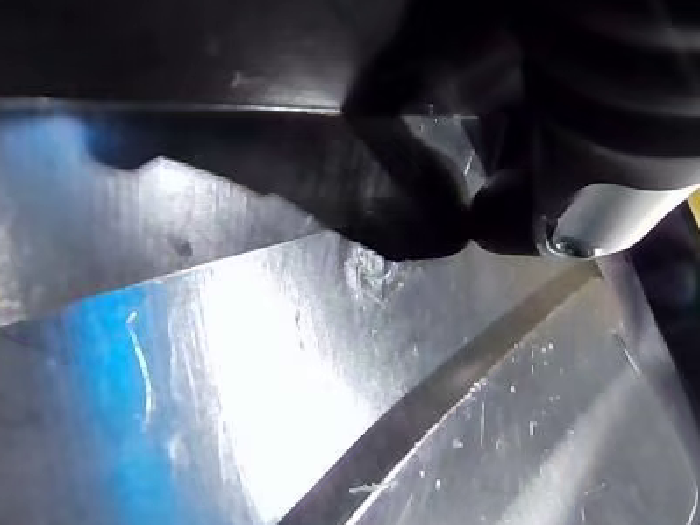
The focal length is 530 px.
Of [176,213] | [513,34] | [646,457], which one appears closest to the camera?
[513,34]

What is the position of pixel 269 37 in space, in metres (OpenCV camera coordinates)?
(-0.014, -0.038, 0.089)

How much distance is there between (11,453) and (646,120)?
0.09m

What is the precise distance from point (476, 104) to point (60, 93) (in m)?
0.07

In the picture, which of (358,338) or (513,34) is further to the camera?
(358,338)

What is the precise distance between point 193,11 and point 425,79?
0.137 ft

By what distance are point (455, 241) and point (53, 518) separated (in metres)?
0.09

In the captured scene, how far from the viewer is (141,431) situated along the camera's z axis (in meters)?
0.08

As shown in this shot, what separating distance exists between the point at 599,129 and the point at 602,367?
9.5 cm

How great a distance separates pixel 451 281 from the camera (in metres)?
0.10

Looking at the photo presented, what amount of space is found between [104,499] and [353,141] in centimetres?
7.3

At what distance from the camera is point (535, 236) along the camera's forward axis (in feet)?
0.28

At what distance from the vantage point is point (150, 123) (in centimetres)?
9.5

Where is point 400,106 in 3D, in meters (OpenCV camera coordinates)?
(0.010, -0.029, 0.099)

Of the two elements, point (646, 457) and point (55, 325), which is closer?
point (55, 325)

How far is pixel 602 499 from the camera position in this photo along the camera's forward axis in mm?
134

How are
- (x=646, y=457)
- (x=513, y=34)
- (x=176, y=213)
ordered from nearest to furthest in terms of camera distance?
(x=513, y=34) → (x=176, y=213) → (x=646, y=457)

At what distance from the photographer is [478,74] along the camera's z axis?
0.10 m

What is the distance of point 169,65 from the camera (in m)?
0.09

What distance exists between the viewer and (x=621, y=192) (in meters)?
0.07

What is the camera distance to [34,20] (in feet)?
0.26

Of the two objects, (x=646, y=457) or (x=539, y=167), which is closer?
(x=539, y=167)

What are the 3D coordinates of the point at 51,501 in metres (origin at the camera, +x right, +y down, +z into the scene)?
(-0.036, 0.028, 0.065)
